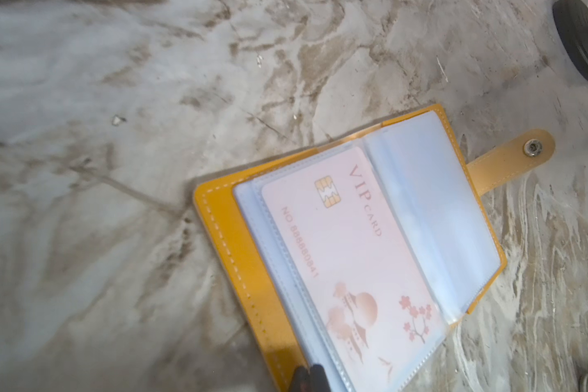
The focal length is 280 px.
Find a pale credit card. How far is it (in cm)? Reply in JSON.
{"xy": [339, 228], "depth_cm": 11.2}
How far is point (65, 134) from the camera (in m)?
0.08
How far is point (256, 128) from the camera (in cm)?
11.6
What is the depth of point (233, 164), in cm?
10.8
